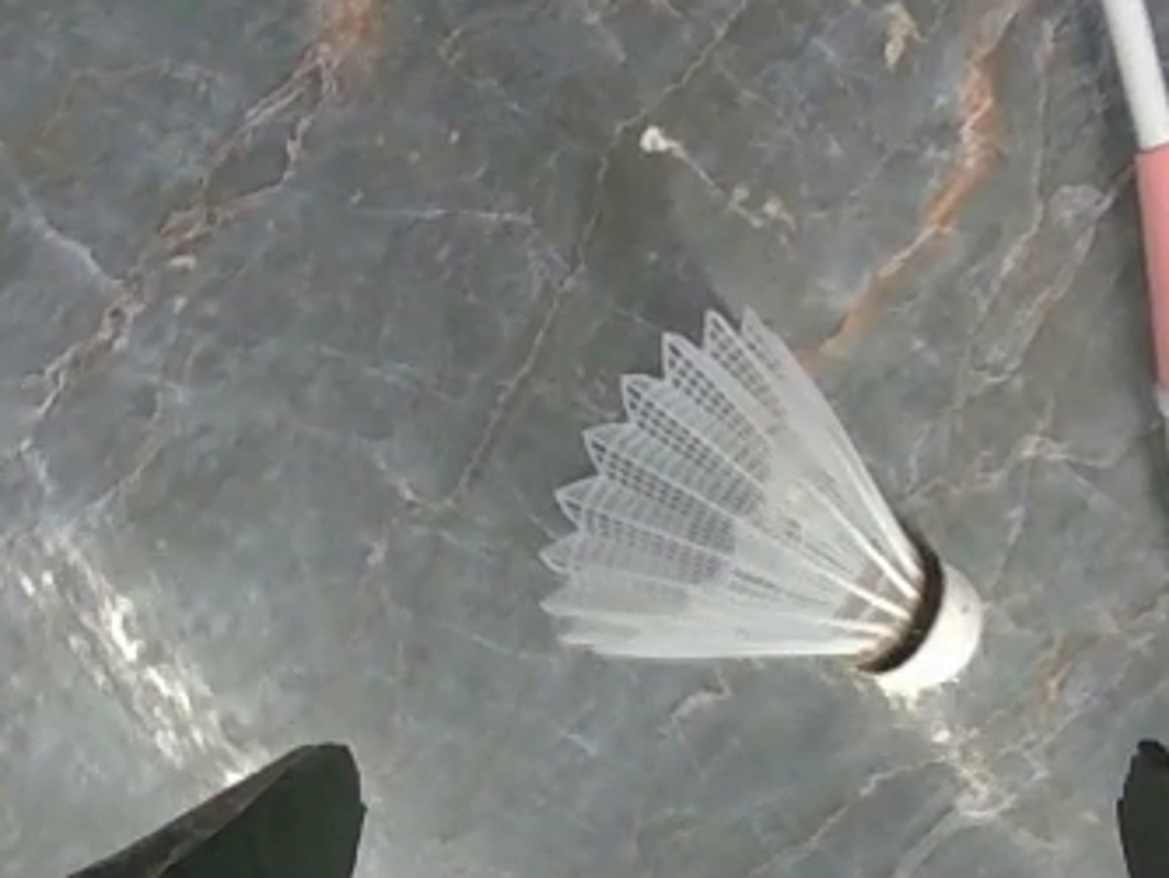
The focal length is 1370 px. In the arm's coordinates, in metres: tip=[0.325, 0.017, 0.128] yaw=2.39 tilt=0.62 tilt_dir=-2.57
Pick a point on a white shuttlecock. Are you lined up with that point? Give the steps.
White shuttlecock: pixel (736, 533)
Going straight down, the gripper lands at: (635, 538)
Gap right in the image ~ 0.018 m
Gap up in the image ~ 0.001 m
Image right, in the arm's axes = (cos(yaw), sin(yaw)) = (cos(2.39), sin(2.39)) = (-0.731, 0.683)
Image up, in the arm's axes = (-sin(yaw), cos(yaw)) = (-0.683, -0.731)
Move = gap right * image right + gap up * image up = 0.018 * (-0.731, 0.683) + 0.001 * (-0.683, -0.731) = (-0.014, 0.012) m
Target = tip + move = (0.325, 0.017) + (-0.014, 0.012) = (0.311, 0.029) m
Distance to move = sqrt((-0.014)**2 + 0.012**2) = 0.018 m
Lined up (within 0.02 m)? 0.018 < 0.02, so yes
